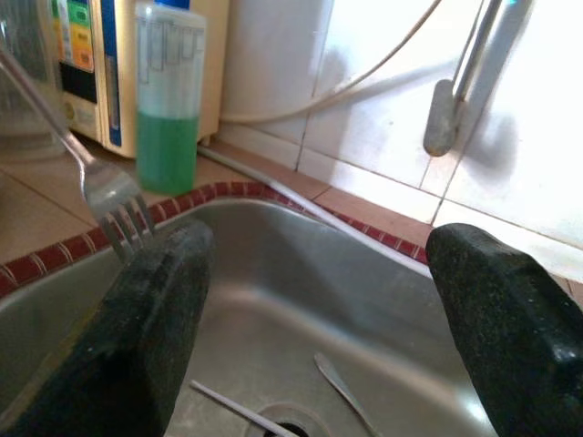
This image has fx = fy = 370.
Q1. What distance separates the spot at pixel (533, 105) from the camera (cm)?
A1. 35 centimetres

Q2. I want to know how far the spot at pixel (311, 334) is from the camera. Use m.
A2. 0.43 metres

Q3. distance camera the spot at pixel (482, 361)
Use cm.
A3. 8 centimetres

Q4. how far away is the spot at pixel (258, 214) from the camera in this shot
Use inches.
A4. 16 inches

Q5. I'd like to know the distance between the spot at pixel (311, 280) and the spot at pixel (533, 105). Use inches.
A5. 11 inches

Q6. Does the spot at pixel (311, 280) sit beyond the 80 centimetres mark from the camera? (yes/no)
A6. no

